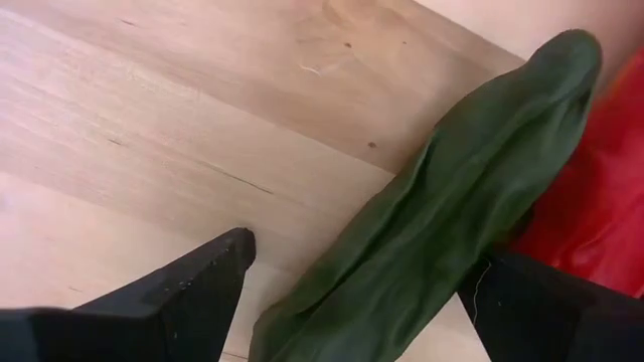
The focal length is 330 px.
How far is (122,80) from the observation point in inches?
3.46

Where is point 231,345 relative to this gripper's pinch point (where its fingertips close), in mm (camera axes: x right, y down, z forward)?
(-42, 39, 6)

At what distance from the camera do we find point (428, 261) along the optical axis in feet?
0.285

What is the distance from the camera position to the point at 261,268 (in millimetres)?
107

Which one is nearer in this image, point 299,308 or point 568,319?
point 568,319

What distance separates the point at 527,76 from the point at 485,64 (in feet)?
0.048

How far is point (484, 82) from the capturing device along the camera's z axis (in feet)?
0.305

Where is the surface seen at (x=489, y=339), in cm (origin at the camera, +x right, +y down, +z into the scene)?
(4.4, 4.1, 8.4)

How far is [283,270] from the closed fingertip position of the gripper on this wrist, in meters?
0.025

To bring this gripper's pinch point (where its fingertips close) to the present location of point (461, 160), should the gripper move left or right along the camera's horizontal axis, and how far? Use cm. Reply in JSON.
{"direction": "right", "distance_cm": 2.5}

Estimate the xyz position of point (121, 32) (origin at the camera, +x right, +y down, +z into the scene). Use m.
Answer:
(-0.052, -0.040, 0.084)

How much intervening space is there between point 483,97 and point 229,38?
0.068 meters

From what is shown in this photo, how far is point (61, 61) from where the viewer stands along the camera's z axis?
8.6cm

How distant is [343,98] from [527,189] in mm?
53

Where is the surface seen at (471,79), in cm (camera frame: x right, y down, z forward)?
(4.3, -3.0, 9.2)

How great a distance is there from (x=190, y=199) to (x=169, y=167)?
0.037 feet

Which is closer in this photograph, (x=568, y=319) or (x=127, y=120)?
(x=568, y=319)

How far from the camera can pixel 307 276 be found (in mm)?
98

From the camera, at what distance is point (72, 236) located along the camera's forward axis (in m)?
0.100

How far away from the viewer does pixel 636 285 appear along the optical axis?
0.264 feet

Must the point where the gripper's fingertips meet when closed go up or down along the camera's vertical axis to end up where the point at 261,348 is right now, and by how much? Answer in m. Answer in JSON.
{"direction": "down", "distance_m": 0.031}

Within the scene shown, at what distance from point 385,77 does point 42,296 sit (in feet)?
0.422

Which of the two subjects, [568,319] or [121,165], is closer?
[568,319]

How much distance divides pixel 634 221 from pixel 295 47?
0.095 m

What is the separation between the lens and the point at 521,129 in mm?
81
